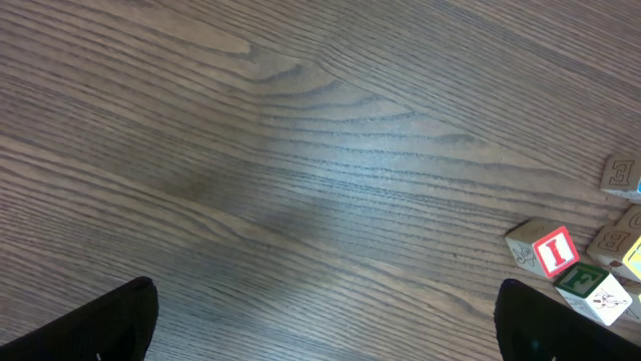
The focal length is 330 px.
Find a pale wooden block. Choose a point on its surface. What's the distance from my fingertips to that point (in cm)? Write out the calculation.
Where the fingertips would meet: at (318, 296), depth ≈ 9.5 cm
Pale wooden block: at (539, 241), depth ≈ 23.6 cm
Ahead = object depth - fingertip depth = 23.6 - 9.5 = 14.1 cm
Right of the fingertips ≈ 16.0 cm
Down from the fingertips ≈ 1.0 cm
Distance = √(ahead² + right² + down²) = √(14.1² + 16.0² + 1.0²) = 21.3 cm
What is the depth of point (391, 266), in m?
0.254
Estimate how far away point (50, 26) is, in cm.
22.0
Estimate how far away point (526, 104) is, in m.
0.265
